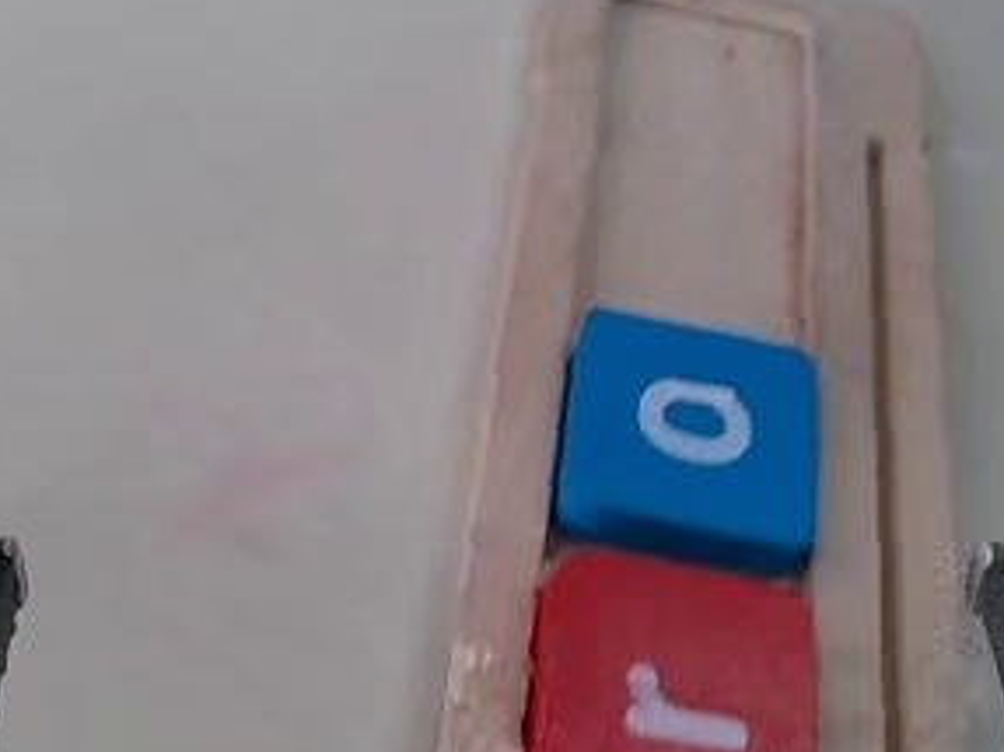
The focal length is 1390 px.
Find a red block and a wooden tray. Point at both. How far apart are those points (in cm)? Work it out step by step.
Red block: at (673, 676), depth ~ 15.4 cm
Wooden tray: at (718, 173), depth ~ 20.7 cm
Difference in the image plane ~ 7.1 cm
Depth difference = 20.7 - 15.4 = 5.3 cm
Total distance = sqrt(difference in the image plane**2 + depth difference**2) = sqrt(7.1**2 + 5.3**2) = 8.9 cm
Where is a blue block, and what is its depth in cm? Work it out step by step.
Position in the image: (690, 424)
Edge pixels: (564, 416), (817, 470)
Size in the image = sqrt((817 - 564)**2 + (470 - 416)**2) = 259 px
True size ~ 3.2 cm
Depth = focal length * true size / size in the image = 1390 * 3.2 / 259 = 17.2 cm
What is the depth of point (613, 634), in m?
0.156
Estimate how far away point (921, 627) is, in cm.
16.8
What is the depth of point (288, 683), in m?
0.160
